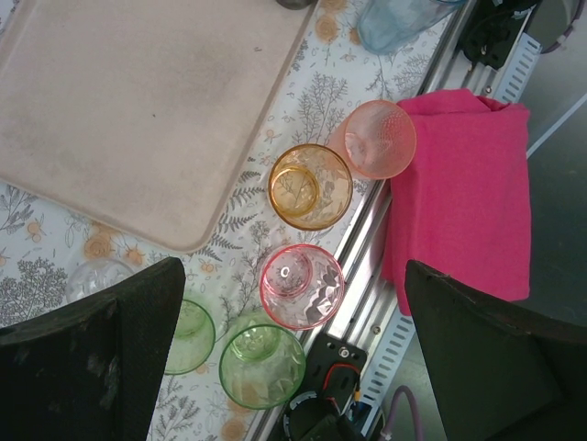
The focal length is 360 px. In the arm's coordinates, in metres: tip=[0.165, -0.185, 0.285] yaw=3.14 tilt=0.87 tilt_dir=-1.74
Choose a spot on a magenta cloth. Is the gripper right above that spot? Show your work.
Magenta cloth: at (459, 220)
Going straight down, the gripper lands at: (251, 232)
Gap right in the picture ≈ 0.242 m
Gap up in the picture ≈ 0.013 m
Picture right, in the arm's axes = (cos(yaw), sin(yaw)) = (cos(3.14), sin(3.14)) = (-1.000, 0.002)
Picture up, in the arm's axes = (-sin(yaw), cos(yaw)) = (-0.002, -1.000)
Move = gap right × picture right + gap up × picture up = 0.242 × (-1.000, 0.002) + 0.013 × (-0.002, -1.000) = (-0.242, -0.013) m
Target = tip + move = (0.165, -0.185) + (-0.242, -0.013) = (-0.077, -0.198) m
Length of the move = √((-0.242)² + (-0.013)²) = 0.242 m
Lined up (within 0.02 m)? 0.242 ≥ 0.02, so no
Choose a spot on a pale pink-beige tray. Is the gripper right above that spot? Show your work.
Pale pink-beige tray: at (135, 101)
Going straight down, the gripper lands at: (251, 232)
Gap right in the picture ≈ -0.127 m
Gap up in the picture ≈ 0.146 m
Picture right, in the arm's axes = (cos(yaw), sin(yaw)) = (cos(3.14), sin(3.14)) = (-1.000, 0.002)
Picture up, in the arm's axes = (-sin(yaw), cos(yaw)) = (-0.002, -1.000)
Move = gap right × picture right + gap up × picture up = -0.127 × (-1.000, 0.002) + 0.146 × (-0.002, -1.000) = (0.127, -0.146) m
Target = tip + move = (0.165, -0.185) + (0.127, -0.146) = (0.292, -0.331) m
Length of the move = √(0.127² + (-0.146)²) = 0.194 m
Lined up (within 0.02 m)? 0.194 ≥ 0.02, so no
